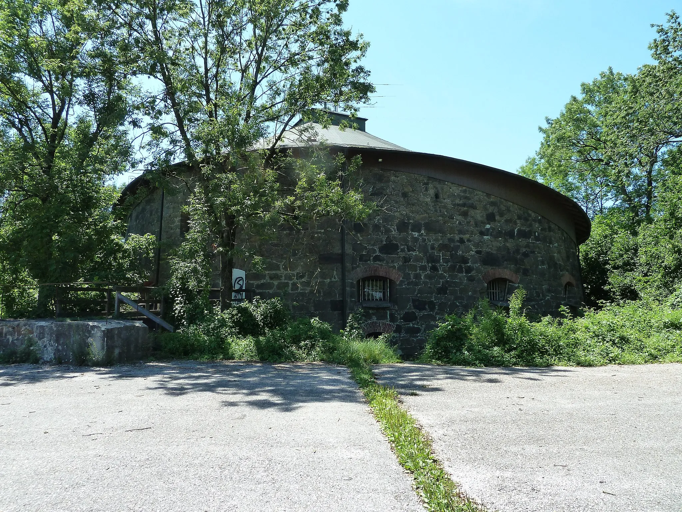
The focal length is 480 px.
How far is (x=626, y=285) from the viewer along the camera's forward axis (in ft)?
67.4

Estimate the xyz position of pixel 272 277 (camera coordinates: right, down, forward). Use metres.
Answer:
(-1.89, 0.59, 13.11)

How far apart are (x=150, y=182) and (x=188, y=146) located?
173 cm

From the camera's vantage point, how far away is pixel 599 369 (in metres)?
8.27

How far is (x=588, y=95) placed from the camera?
96.8ft

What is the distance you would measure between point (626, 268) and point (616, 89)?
45.4 feet

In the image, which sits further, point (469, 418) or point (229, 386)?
point (229, 386)

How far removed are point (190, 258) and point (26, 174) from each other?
5728 millimetres

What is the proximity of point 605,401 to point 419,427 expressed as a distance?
255 centimetres

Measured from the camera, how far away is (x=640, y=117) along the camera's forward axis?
17906 mm

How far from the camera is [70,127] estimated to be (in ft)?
48.0

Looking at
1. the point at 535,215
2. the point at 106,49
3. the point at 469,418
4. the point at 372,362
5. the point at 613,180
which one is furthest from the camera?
the point at 613,180

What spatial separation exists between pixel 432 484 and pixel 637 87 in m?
21.8

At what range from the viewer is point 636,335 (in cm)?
1030

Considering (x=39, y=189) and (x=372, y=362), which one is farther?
(x=39, y=189)

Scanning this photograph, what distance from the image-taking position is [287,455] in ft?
11.6

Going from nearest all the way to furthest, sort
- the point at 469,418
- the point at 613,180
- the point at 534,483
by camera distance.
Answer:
1. the point at 534,483
2. the point at 469,418
3. the point at 613,180

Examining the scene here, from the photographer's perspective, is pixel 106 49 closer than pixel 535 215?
Yes

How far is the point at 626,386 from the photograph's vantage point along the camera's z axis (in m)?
6.37

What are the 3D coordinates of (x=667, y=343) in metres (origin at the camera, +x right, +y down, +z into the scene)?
(6.75, 1.81, 9.84)

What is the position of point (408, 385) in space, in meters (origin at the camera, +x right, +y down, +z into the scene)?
(0.91, 1.75, 6.42)

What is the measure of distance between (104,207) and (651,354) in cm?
1387

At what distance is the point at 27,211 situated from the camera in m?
13.0
